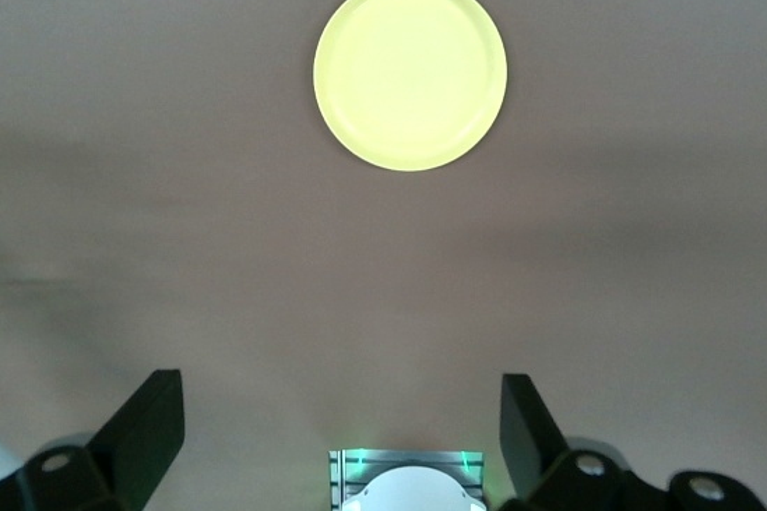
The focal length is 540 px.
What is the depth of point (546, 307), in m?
0.596
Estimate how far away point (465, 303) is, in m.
0.597
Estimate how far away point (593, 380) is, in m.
0.619
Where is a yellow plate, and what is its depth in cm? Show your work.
Location: (410, 56)
Opposite edges: (315, 73), (505, 73)
Apparent span = 505 - 315 = 190 px
Physical span ≈ 18.2 cm
Distance from the camera = focal length · physical span / apparent span = 540 · 18.2 / 190 = 51.7 cm
